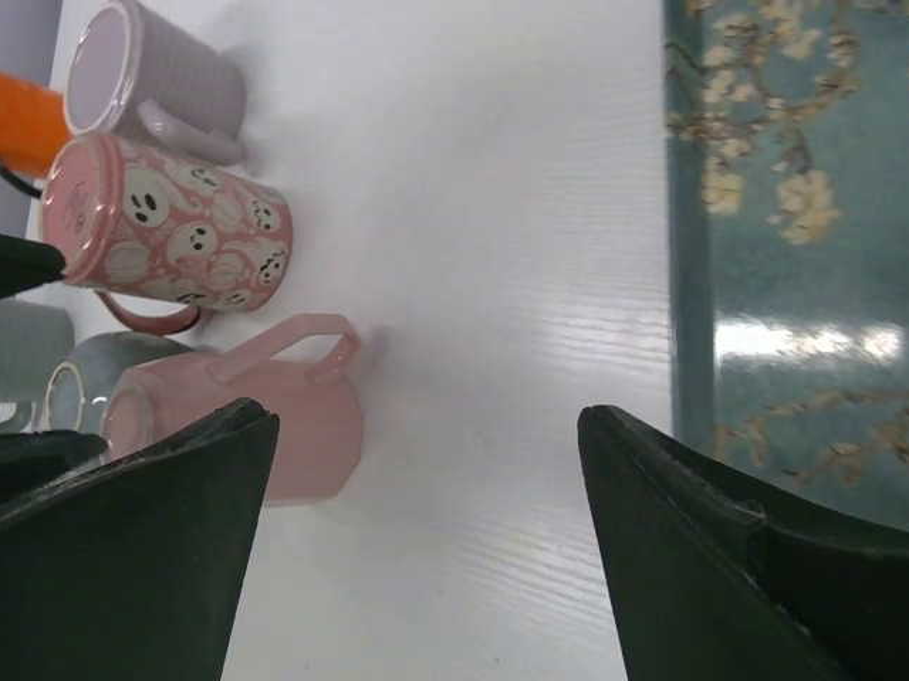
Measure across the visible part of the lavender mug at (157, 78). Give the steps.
True span ≈ 11.7 cm
Edge pixels: (73, 60), (245, 97)
Span in the image = √((245 − 73)² + (97 − 60)²) = 176 px
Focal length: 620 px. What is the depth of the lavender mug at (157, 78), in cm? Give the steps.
Depth = focal length × true span / span in the image = 620 × 11.7 / 176 = 41.2 cm
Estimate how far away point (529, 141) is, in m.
0.29
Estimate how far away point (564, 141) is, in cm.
28.1
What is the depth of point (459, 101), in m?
0.32
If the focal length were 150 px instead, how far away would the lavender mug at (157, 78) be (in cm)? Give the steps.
Depth = focal length × true span / span in the image = 150 × 11.7 / 176 = 10.0 cm
